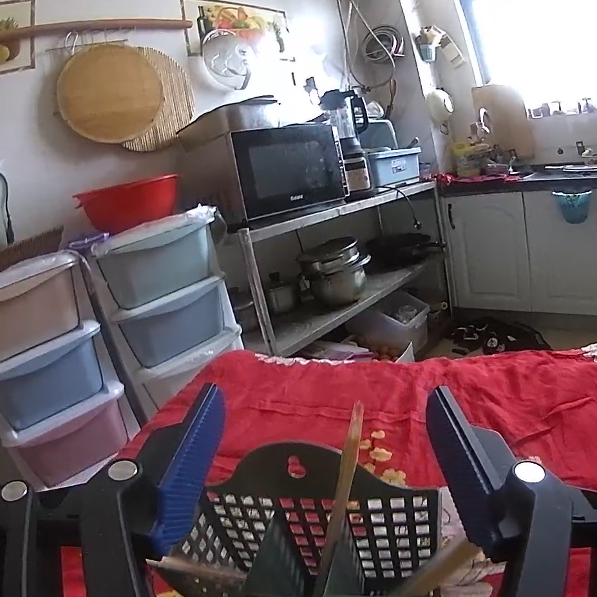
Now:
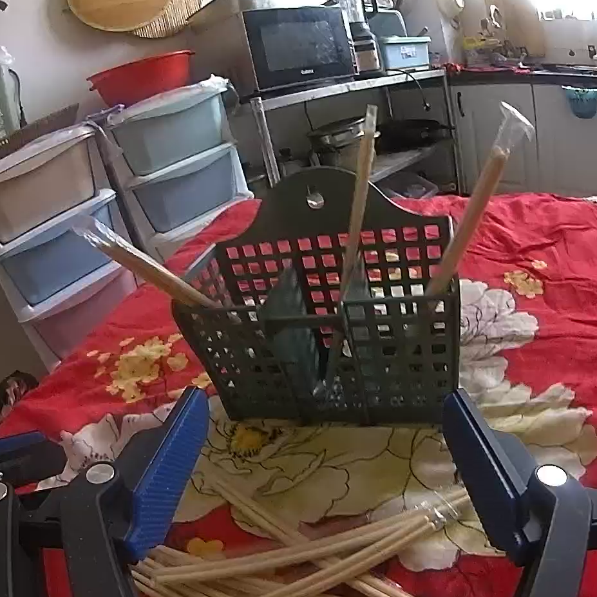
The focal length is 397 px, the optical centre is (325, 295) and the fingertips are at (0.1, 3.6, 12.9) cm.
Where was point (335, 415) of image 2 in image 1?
out of view
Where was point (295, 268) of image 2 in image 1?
[277, 522]
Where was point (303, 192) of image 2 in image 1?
[285, 463]
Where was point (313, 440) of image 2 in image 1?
out of view
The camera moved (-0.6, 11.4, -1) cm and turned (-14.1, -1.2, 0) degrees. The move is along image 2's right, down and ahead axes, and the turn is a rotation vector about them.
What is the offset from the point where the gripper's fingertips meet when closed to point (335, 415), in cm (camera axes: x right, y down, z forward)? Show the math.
In image 1: out of view, so can't triangulate
Depth by eye ≈ 26.6 cm
Right of the camera ≈ 0.7 cm
Down from the camera ≈ 8.3 cm
From the fingertips = (right, down, depth) - fingertips = (0.7, 8.3, 26.6) - (0.1, 3.6, 12.9) = (0.6, 4.7, 13.7) cm
Between the fingers? no
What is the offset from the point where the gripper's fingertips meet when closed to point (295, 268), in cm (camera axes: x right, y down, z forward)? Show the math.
In image 1: (277, 522)
Lens distortion: too large to triangulate
Depth by eye ≈ 28.6 cm
Right of the camera = (x - centre x) × depth / focal length = (295 - 325) × 28.6 / 397 = -2.2 cm
Down from the camera = (y - centre y) × depth / focal length = (268 - 295) × 28.6 / 397 = -1.9 cm
From the fingertips = (right, down, depth) - fingertips = (-2.2, -1.9, 28.6) - (0.1, 3.6, 12.9) = (-2.3, -5.5, 15.7) cm
Between the fingers? no
